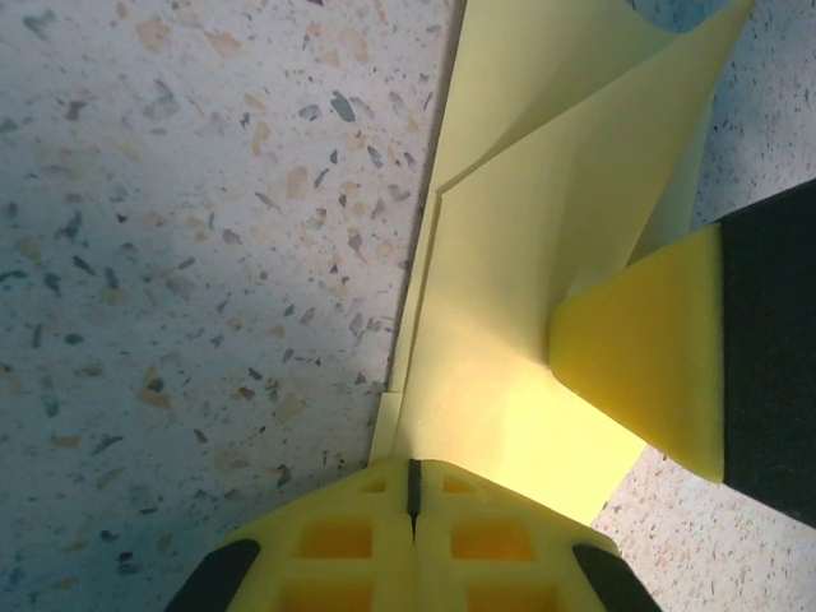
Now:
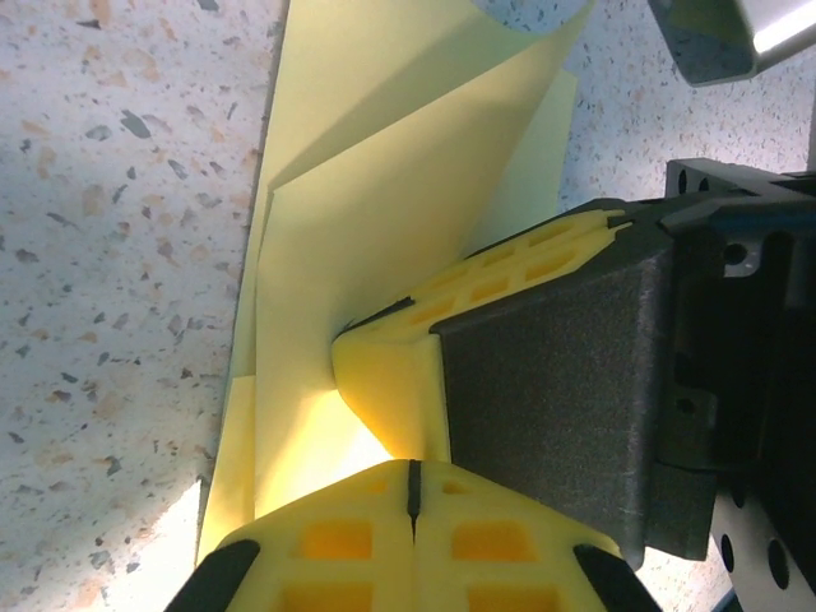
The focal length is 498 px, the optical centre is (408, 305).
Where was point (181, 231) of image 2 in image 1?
[371, 223]
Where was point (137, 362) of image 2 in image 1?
[317, 363]
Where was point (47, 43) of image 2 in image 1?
[277, 17]
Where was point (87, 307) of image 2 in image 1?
[279, 298]
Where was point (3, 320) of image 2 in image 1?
[202, 305]
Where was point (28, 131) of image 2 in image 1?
[249, 105]
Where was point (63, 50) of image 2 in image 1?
[288, 24]
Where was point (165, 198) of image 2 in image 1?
[360, 186]
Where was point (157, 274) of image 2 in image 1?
[345, 268]
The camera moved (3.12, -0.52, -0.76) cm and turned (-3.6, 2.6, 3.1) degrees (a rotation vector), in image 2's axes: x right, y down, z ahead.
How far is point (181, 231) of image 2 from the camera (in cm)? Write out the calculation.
In image 1: (371, 223)
Lens distortion: small
Without the rotation = (371, 223) rotated by (3.6, -2.6, -3.1) degrees = (342, 193)
Shift in x = 342 - 181 = 161 px
Pixels from centre = 342 - 408 = -66 px
Depth = (focal length × move right - pixels from centre × move ahead) / shift = (498 × 3.12 - (-66) × (-0.76)) / 161 = (1553.76 - 50.16) / 161 = 1503.6 / 161 = 9.3 cm
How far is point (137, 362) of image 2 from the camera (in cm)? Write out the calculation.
In image 1: (317, 363)
Lens distortion: small
Without the rotation = (317, 363) rotated by (3.6, -2.6, -3.1) degrees = (296, 337)
Shift in x = 296 - 137 = 159 px
Pixels from centre = 296 - 408 = -112 px
Depth = (focal length × move right - pixels from centre × move ahead) / shift = (498 × 3.12 - (-112) × (-0.76)) / 159 = (1553.76 - 85.12) / 159 = 1468.64 / 159 = 9.2 cm
